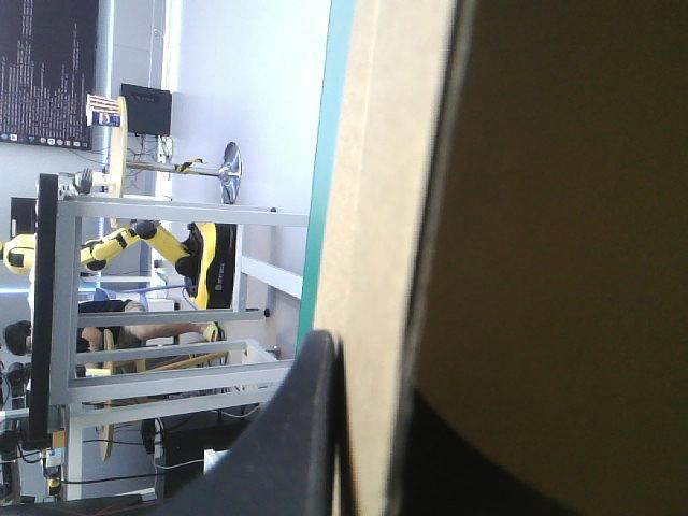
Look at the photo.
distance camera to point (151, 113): 3716mm
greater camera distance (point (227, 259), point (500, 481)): point (227, 259)
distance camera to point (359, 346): 97mm
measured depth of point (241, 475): 67mm
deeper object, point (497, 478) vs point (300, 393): point (300, 393)
